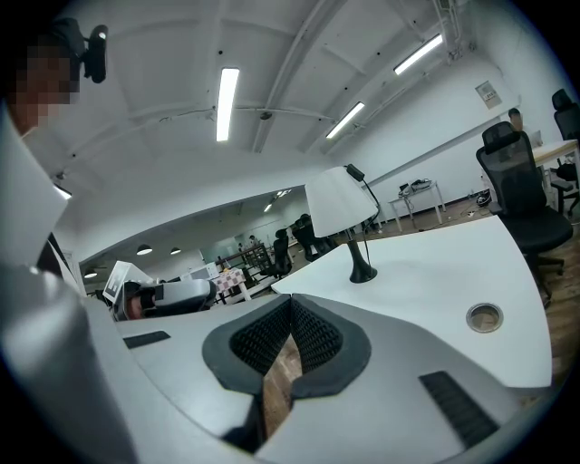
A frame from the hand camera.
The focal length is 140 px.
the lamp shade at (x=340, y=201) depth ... 0.35 m
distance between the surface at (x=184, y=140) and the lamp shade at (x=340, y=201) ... 3.49 m
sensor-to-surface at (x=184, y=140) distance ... 2.16 m
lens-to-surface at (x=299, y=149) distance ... 4.14 m
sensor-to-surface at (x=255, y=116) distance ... 2.42 m
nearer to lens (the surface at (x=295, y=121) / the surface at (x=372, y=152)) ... the surface at (x=295, y=121)
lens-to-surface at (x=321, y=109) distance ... 2.69 m
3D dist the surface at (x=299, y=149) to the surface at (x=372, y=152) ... 2.27 m
